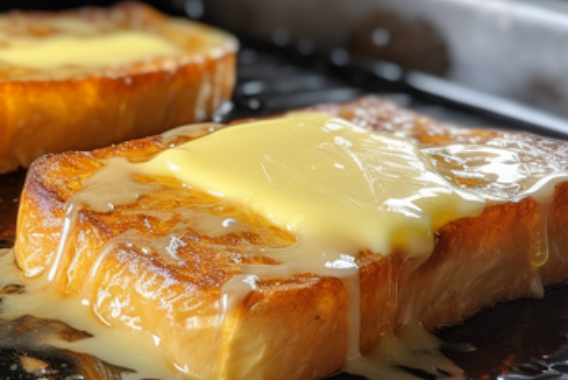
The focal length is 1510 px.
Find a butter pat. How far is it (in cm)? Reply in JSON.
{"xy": [325, 183], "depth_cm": 26.6}
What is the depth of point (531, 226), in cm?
27.4
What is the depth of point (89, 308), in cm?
25.9
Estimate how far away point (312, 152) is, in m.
0.28
